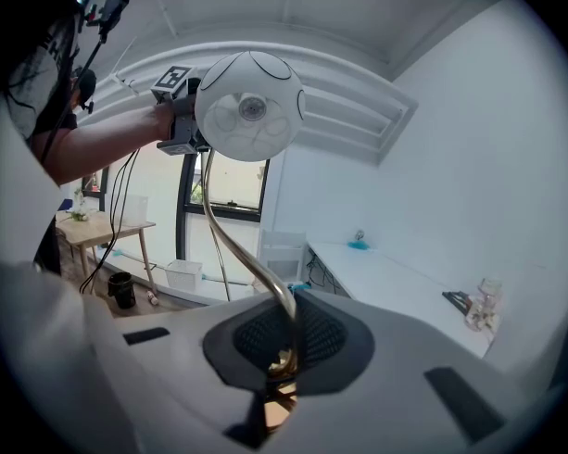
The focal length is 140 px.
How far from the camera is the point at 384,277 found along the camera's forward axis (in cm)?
58.5

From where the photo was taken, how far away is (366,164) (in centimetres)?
113.6

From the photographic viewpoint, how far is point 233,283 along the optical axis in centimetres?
151.4

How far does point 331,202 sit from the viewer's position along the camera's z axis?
1.174 meters

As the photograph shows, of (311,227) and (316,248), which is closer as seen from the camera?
(316,248)

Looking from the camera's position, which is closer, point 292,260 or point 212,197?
point 292,260

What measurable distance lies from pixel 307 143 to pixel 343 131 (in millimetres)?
389

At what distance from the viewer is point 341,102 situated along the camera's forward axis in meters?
0.893

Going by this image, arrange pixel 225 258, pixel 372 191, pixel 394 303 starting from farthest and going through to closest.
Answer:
pixel 225 258 → pixel 372 191 → pixel 394 303

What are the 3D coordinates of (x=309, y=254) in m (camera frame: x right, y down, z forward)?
(0.212, 0.234, 1.167)

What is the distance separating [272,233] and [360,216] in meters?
0.836

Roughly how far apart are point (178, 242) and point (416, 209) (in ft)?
7.178

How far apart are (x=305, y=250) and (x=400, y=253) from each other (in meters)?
0.741

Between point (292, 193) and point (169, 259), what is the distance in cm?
162.5

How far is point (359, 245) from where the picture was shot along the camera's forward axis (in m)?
1.138

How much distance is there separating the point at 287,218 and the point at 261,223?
0.728ft

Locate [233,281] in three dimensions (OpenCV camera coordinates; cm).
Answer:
(-59.0, 62.5, 151.9)

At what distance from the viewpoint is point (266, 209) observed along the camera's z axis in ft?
3.682

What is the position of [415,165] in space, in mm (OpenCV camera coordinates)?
(929, -436, 706)

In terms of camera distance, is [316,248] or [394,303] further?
[316,248]

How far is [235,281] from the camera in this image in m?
1.521

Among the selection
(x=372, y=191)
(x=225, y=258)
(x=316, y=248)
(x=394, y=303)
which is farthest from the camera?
(x=225, y=258)

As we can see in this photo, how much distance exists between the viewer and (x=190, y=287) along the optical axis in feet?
3.989
